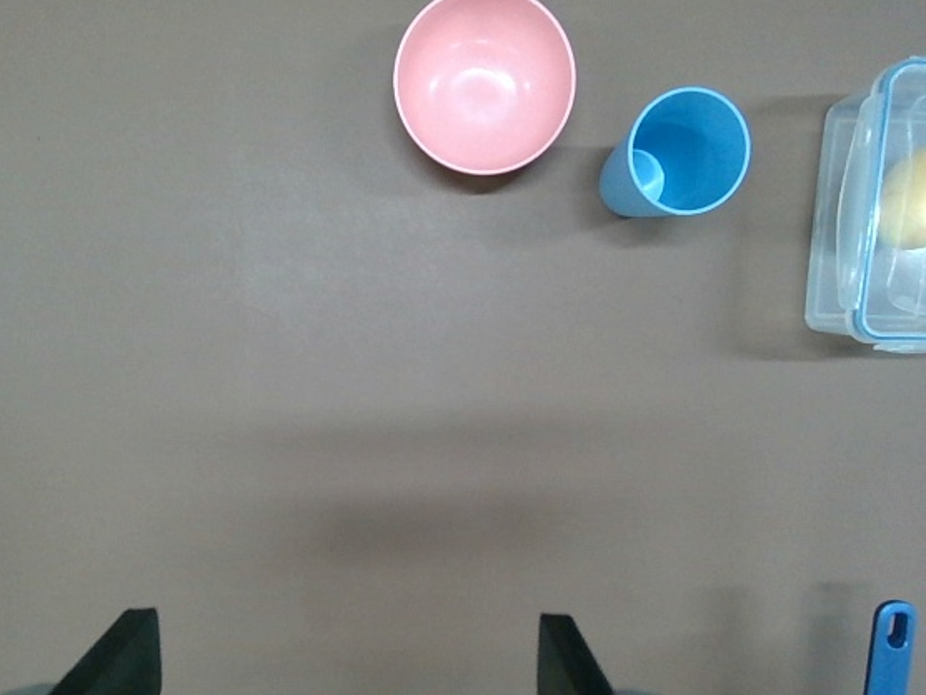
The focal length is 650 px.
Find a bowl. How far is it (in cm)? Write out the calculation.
Pixel: (483, 72)
Endpoints: (393, 82), (575, 82)
Span in pixels = 575 − 393 = 182 px
Actual span ≈ 13.4 cm
Depth = focal length × actual span / span in pixels = 650 × 13.4 / 182 = 47.9 cm
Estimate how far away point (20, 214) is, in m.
0.530
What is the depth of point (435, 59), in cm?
49.4
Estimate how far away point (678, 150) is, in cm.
49.5
